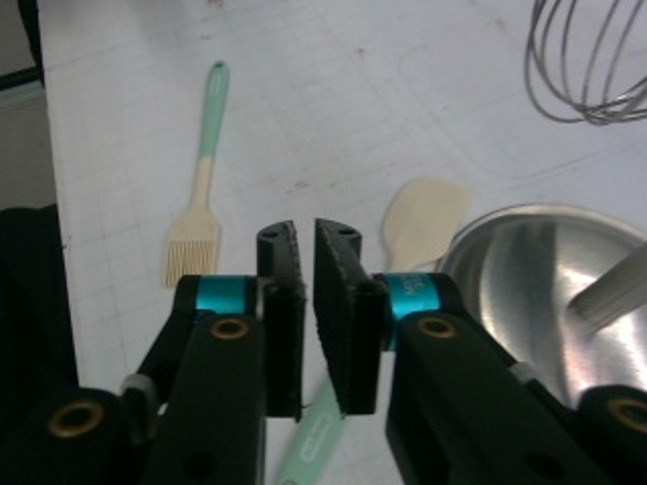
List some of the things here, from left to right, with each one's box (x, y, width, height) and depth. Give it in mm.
1. white utensil handle: [190, 156, 24, 52]; 297 mm
2. green spatula: [275, 178, 194, 307]; 270 mm

